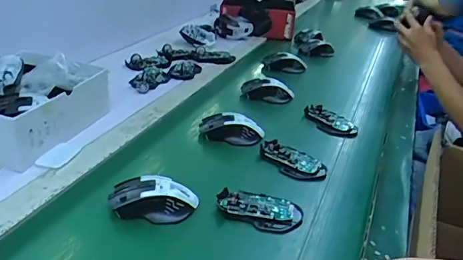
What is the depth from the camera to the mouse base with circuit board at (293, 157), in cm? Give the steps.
Opposite edges: (260, 147), (325, 178)
Real size parallel to the image plane ≈ 11.4 cm
Size in pixels = sqrt((325 - 260)^2 + (178 - 147)^2) = 72 px
Focal length ≈ 450 px
Depth = focal length * real size / size in pixels = 450 * 11.4 / 72 = 71.2 cm
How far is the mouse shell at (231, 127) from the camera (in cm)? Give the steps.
Opposite edges: (199, 123), (264, 135)
Real size parallel to the image plane ≈ 11.4 cm
Size in pixels = sqrt((264 - 199)^2 + (135 - 123)^2) = 66 px
Depth = focal length * real size / size in pixels = 450 * 11.4 / 66 = 77.7 cm
